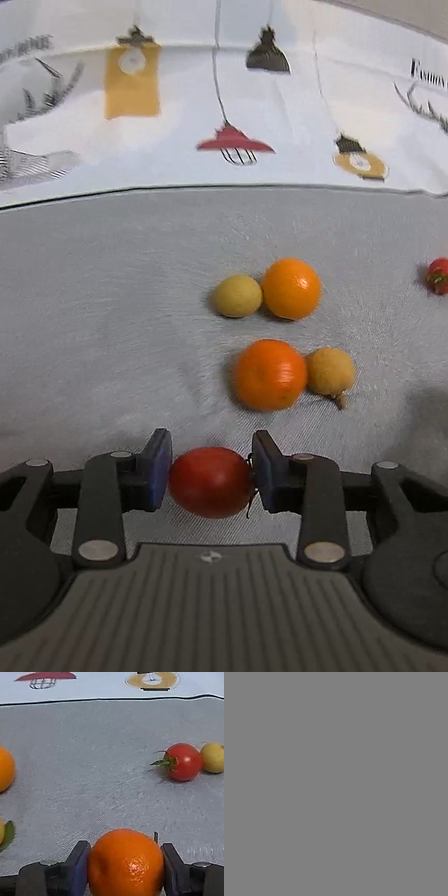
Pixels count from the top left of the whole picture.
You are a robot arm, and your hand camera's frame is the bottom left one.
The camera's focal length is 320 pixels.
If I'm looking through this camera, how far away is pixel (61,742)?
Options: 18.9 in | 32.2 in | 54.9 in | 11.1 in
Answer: 11.1 in
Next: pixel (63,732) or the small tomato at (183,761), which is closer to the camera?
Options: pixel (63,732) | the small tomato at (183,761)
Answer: the small tomato at (183,761)
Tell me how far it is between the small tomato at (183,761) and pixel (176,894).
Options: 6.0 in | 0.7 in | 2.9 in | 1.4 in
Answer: 6.0 in
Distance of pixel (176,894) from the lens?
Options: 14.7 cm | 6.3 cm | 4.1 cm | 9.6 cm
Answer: 9.6 cm
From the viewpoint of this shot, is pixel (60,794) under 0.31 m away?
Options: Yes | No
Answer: Yes
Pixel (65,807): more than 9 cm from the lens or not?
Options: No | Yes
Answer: Yes
